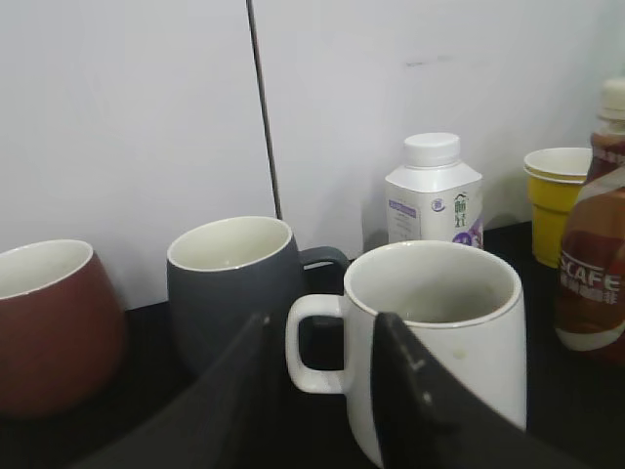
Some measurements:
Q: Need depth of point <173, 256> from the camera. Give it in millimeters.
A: 291
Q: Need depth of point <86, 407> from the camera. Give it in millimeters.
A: 295
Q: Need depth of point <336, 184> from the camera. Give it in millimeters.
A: 405
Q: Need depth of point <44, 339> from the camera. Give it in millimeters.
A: 269
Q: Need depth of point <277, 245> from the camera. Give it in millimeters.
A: 310
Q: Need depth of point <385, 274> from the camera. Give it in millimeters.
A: 259
